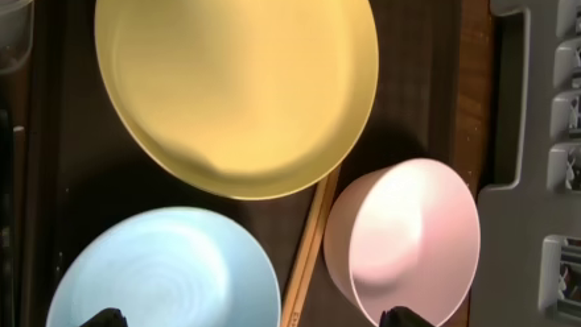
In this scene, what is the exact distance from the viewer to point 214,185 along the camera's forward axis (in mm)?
254

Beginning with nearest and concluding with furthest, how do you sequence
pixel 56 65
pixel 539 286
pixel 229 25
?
pixel 56 65
pixel 229 25
pixel 539 286

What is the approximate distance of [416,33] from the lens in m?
0.352

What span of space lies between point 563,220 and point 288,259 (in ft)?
0.692

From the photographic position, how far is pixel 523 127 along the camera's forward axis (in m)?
0.367

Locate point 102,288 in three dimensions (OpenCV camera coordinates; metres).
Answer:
(-0.106, 0.070, 0.230)

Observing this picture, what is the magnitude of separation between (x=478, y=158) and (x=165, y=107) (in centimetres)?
28.0

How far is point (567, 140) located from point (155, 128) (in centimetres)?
30.4

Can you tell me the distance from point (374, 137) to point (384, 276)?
0.348ft

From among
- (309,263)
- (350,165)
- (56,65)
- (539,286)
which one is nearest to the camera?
(56,65)

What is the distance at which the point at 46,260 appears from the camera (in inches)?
8.55

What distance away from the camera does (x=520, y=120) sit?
14.58 inches

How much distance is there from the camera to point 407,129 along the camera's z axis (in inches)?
13.72

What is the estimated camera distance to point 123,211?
0.237 metres

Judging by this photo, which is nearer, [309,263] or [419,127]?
[309,263]

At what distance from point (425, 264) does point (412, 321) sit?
265 millimetres

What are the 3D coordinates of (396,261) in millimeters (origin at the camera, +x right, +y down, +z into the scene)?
(81, 77, 338)

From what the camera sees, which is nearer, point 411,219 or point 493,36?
point 411,219

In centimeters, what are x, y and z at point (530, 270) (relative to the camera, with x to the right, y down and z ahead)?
(18.9, 8.6, 35.3)

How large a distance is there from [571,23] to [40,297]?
413 millimetres

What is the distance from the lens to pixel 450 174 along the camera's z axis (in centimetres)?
30.8

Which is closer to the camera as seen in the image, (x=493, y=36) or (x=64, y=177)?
(x=64, y=177)

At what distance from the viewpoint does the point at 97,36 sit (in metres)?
0.214
